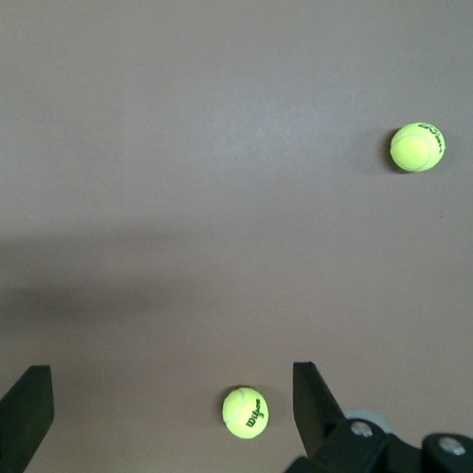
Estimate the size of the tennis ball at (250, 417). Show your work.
True size ≈ 7.0 cm
Edge pixels: (227, 394), (263, 430)
Size in pixels = √((263 − 227)² + (430 − 394)²) = 51 px
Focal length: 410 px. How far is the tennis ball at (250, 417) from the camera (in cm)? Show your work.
Depth = focal length × true size / size in pixels = 410 × 7.0 / 51 = 56.3 cm
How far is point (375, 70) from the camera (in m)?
0.575
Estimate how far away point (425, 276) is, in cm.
61.1
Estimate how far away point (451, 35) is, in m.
0.568
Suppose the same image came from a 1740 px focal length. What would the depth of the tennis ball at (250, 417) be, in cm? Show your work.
Depth = focal length × true size / size in pixels = 1740 × 7.0 / 51 = 238.8 cm
